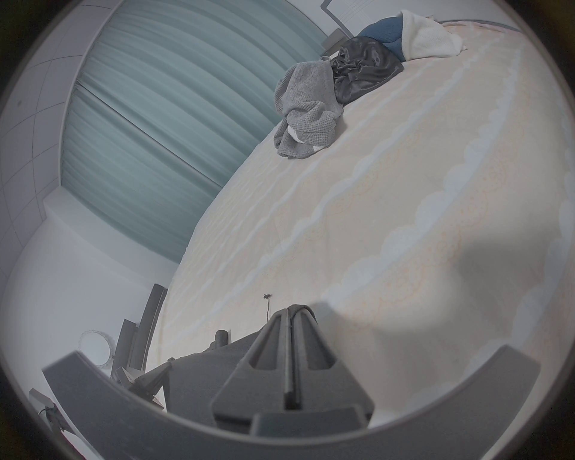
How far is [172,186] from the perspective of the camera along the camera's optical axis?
53.70 inches

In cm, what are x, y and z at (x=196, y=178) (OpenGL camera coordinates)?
(-89.2, 50.9, -135.9)

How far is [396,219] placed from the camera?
0.085 metres

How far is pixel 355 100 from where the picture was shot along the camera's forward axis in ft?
0.743

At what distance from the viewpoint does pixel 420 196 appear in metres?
0.077

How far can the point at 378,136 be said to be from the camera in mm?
132

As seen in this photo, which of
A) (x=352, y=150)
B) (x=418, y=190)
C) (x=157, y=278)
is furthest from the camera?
(x=157, y=278)

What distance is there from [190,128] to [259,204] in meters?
1.390

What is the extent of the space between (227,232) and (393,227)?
324 mm

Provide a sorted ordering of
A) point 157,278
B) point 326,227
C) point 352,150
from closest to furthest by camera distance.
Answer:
point 326,227 → point 352,150 → point 157,278

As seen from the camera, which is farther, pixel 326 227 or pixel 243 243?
pixel 243 243

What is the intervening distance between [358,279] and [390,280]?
19mm

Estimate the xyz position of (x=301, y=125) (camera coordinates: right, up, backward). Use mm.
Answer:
(20, 148, -194)

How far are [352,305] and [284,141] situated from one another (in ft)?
0.890

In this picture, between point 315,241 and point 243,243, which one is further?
point 243,243

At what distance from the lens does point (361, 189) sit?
118mm

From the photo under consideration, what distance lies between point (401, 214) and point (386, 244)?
22 mm

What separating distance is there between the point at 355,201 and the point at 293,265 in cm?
7.4

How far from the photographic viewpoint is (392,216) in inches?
3.44

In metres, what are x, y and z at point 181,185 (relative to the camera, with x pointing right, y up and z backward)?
(-1.090, 0.466, -1.374)

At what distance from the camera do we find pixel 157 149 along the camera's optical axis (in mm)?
1100

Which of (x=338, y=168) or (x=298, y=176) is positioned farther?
(x=298, y=176)

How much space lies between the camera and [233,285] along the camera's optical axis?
0.639ft
